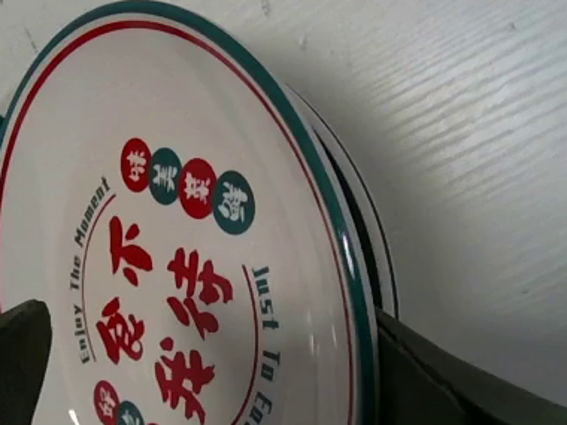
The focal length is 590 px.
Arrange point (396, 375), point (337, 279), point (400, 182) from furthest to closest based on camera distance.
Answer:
point (400, 182)
point (337, 279)
point (396, 375)

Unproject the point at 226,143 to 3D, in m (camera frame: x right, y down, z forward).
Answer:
(-0.016, -0.019, 0.164)

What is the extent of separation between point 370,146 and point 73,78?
0.10m

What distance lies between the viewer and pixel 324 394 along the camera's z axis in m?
0.14

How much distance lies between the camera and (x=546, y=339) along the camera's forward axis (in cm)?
18.1

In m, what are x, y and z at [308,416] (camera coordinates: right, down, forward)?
(0.006, 0.053, 0.151)

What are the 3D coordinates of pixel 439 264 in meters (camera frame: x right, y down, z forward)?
(0.050, 0.017, 0.193)

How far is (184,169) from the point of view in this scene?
6.94 inches

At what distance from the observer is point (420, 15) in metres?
0.19

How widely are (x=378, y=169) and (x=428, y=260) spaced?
34 mm

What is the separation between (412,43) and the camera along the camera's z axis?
0.637ft

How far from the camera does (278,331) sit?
158mm

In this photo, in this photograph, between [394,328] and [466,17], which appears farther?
[466,17]

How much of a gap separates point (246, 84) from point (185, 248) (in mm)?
56

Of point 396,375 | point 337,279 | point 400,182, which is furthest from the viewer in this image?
point 400,182

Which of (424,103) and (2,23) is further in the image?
(2,23)

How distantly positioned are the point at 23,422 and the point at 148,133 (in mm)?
94

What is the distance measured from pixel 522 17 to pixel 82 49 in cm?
13.5

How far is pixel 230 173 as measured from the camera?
16.5 cm

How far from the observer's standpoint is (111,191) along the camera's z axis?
198 millimetres

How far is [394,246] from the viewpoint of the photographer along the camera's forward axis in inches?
7.81

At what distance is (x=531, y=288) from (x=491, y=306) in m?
0.01
